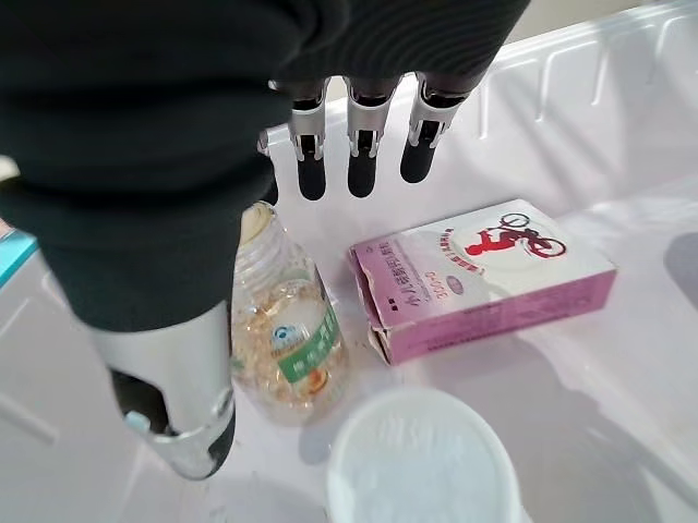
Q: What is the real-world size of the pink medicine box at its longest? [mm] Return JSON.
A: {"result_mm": 112}
